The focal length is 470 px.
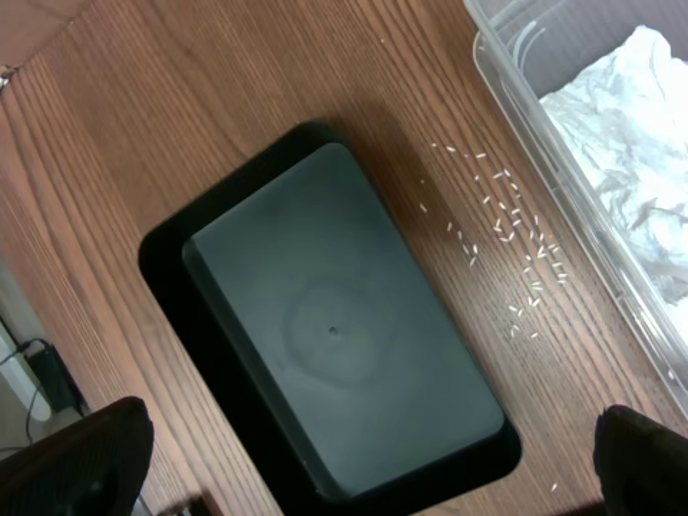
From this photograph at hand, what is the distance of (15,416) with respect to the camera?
1.70 meters

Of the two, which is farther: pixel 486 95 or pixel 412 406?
pixel 412 406

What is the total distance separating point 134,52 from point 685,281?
421mm

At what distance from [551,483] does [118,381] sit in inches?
14.88

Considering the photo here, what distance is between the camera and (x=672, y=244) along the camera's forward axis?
210 millimetres

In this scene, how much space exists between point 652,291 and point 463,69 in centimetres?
19.2

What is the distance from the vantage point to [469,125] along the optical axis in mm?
321

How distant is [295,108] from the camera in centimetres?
35.8

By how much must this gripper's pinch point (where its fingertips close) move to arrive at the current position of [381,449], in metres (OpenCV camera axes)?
(0.025, 0.117, 0.271)

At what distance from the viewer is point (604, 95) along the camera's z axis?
0.867 feet

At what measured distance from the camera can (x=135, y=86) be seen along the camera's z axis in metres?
0.40

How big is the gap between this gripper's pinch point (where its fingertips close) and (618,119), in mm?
245

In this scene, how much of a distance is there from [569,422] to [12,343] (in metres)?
1.89

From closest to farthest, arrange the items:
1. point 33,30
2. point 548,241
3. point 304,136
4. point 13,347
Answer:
point 548,241, point 304,136, point 33,30, point 13,347

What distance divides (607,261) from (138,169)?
1.224ft

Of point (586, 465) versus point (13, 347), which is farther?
point (13, 347)

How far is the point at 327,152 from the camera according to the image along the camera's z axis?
0.35 m

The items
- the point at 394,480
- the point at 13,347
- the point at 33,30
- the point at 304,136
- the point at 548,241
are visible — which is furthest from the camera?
the point at 13,347

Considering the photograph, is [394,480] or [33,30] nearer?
[394,480]

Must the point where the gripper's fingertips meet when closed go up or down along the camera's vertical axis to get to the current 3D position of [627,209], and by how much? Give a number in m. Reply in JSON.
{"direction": "up", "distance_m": 0.059}

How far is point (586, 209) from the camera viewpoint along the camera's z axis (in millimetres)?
295

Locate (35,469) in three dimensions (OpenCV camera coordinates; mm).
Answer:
(-43, 29, 67)

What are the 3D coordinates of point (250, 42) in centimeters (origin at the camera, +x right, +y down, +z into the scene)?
(-7.2, -16.6, 36.3)

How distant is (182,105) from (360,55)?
0.15m

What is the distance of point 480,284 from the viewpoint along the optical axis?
0.33 metres

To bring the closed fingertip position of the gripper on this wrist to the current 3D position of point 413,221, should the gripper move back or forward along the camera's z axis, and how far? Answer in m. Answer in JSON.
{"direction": "forward", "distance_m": 0.246}

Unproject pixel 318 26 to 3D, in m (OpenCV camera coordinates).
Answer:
(-0.018, -0.171, 0.346)
